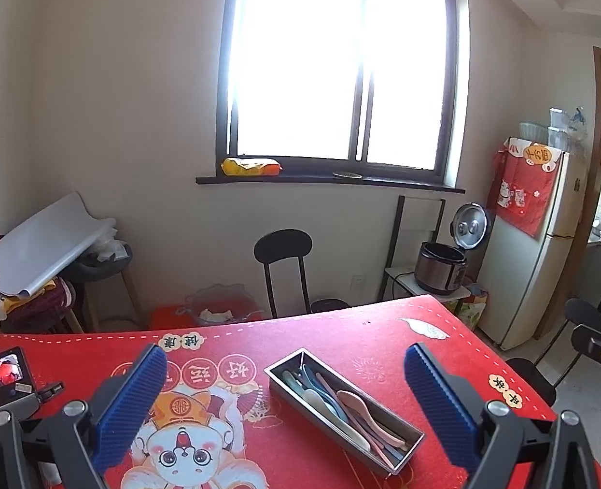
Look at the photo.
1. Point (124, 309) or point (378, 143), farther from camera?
point (378, 143)
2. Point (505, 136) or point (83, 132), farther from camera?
point (505, 136)
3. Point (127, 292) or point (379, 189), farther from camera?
point (379, 189)
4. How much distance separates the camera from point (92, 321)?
37.2 inches
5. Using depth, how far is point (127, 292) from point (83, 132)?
29.1 inches
